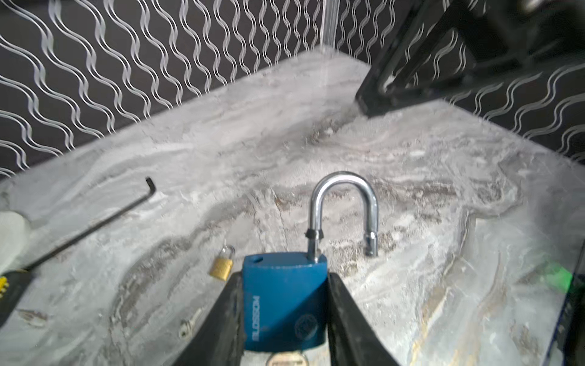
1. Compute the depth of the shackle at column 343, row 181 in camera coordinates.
9.4 cm
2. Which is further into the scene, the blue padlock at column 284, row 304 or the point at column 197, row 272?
the point at column 197, row 272
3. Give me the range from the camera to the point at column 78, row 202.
35.5 cm
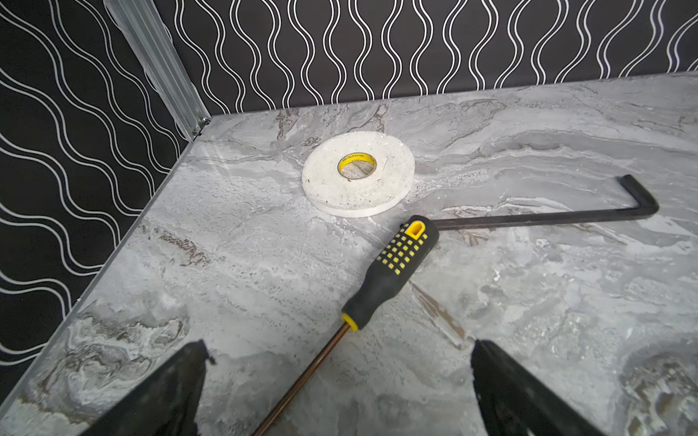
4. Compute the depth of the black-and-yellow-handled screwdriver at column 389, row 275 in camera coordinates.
19.1 cm
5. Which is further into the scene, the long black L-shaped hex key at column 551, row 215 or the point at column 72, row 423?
the long black L-shaped hex key at column 551, row 215
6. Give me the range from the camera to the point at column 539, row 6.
34.2 cm
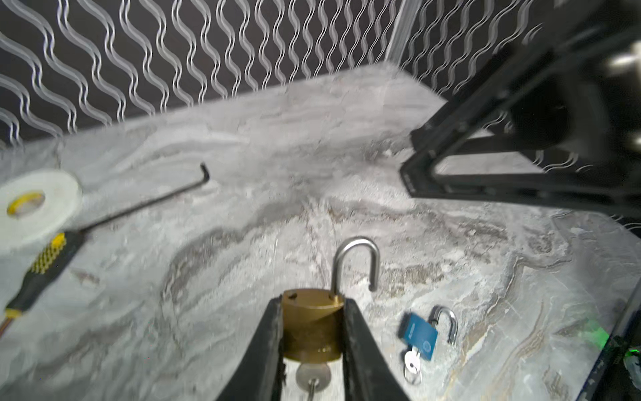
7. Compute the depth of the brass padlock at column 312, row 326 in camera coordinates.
7.8 cm
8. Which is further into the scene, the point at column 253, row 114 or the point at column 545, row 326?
the point at column 253, row 114
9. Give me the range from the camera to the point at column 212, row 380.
24.1 cm
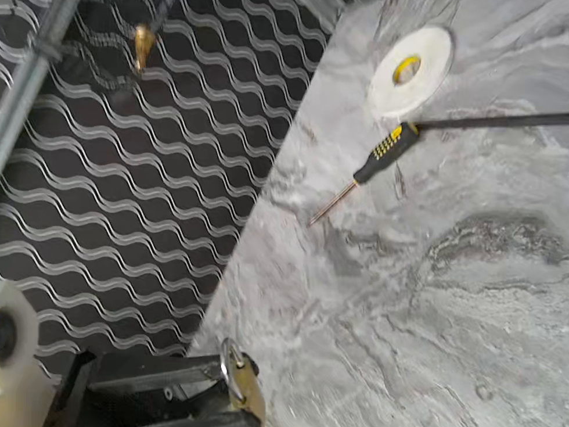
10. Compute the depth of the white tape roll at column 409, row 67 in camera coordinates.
55.3 cm
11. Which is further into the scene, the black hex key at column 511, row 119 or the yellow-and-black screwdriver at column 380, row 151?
the yellow-and-black screwdriver
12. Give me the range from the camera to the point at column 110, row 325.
66.0 cm
